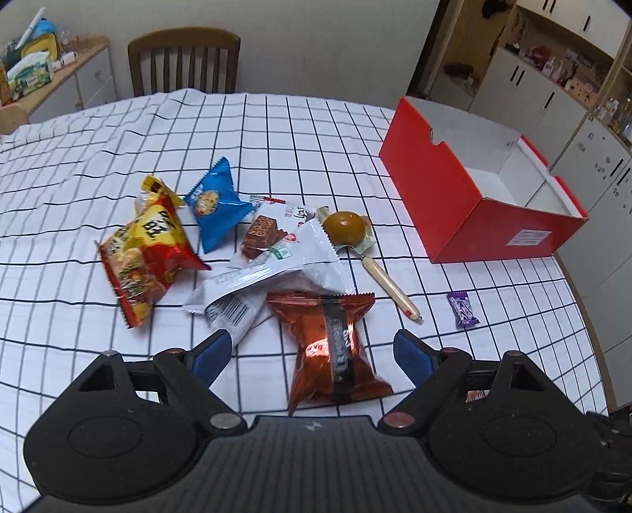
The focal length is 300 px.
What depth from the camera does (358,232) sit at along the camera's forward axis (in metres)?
0.30

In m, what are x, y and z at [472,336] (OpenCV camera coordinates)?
(0.170, 0.077, 0.277)

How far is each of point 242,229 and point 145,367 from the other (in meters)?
0.23

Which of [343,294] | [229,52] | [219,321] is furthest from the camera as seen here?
[229,52]

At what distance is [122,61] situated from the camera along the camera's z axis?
0.75 metres

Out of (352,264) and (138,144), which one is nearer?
(352,264)

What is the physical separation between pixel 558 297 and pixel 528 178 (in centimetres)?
22.1

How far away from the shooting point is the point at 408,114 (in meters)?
0.34

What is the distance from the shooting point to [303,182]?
0.36 meters

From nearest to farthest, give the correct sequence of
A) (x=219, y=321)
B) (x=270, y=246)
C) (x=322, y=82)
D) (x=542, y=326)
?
(x=219, y=321) < (x=270, y=246) < (x=542, y=326) < (x=322, y=82)

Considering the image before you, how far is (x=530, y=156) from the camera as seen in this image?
39.8 centimetres

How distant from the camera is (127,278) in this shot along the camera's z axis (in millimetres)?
198

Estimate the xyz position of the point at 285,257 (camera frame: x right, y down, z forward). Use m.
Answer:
(-0.021, -0.005, 0.225)

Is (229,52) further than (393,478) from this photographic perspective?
Yes

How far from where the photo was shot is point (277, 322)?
251mm

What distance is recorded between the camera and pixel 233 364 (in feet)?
0.73

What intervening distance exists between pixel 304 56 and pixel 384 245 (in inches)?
40.70

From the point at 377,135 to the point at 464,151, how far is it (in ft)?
0.52

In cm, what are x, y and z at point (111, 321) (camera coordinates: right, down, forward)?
(-18.1, 5.2, 21.8)

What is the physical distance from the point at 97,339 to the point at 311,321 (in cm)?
19.2

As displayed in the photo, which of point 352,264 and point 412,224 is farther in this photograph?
point 412,224

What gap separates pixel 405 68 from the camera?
1.07m

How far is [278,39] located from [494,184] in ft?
3.09
